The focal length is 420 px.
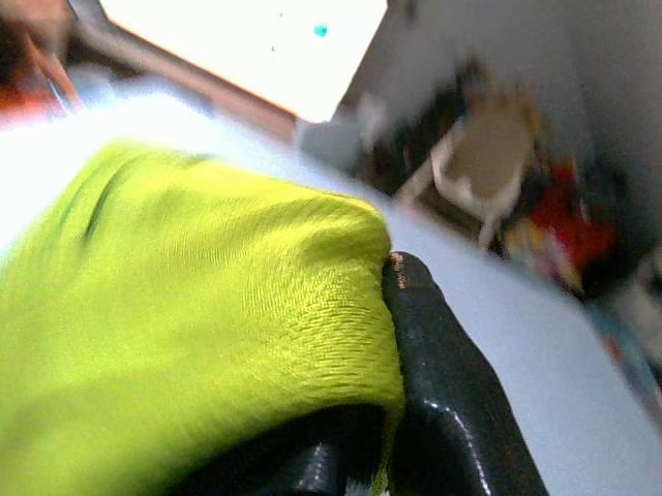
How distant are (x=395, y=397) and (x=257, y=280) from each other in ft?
0.095

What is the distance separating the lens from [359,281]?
0.069m

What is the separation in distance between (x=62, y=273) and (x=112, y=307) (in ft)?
0.114

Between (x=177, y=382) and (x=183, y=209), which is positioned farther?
(x=183, y=209)

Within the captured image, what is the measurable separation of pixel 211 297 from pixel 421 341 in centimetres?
3.8

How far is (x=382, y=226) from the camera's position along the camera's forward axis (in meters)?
0.084

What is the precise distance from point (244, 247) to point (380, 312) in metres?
0.029

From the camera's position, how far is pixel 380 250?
8.3cm

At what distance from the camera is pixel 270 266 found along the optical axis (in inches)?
2.78

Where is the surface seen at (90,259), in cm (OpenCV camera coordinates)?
(-6.6, 0.4, 11.6)

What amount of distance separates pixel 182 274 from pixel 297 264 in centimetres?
3.2

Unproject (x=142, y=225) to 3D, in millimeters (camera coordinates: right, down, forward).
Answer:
(-50, -5, 111)

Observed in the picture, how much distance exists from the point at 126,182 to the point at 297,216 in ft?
0.267

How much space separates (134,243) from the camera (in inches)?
4.22

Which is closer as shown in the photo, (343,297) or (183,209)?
(343,297)

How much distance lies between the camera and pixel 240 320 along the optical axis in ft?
0.218

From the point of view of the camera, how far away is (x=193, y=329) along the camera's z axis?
0.238 feet

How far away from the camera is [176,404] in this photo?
0.201 feet

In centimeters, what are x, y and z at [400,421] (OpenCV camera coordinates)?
(1.0, 2.6, 6.0)

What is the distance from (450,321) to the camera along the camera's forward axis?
0.070 metres
